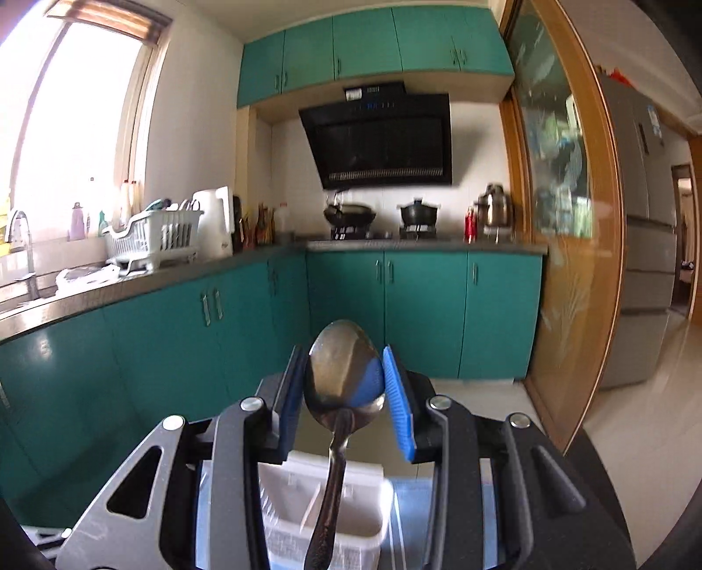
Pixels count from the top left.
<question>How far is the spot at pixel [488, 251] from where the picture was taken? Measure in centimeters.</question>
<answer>117.7 cm.</answer>
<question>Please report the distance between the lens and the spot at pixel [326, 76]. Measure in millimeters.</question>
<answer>1259 mm.</answer>
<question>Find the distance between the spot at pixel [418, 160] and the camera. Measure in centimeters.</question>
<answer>153.2 cm.</answer>
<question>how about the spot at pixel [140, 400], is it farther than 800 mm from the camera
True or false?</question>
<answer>False.</answer>
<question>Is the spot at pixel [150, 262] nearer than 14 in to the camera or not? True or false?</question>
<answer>False.</answer>
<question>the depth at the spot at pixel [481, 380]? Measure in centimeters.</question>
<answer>131.9 cm.</answer>
